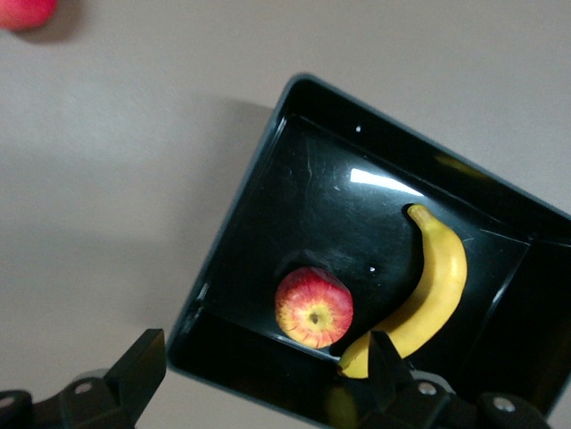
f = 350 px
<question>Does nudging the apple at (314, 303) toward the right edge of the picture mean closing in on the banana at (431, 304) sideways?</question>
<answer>Yes</answer>
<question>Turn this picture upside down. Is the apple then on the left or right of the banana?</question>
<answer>Right</answer>
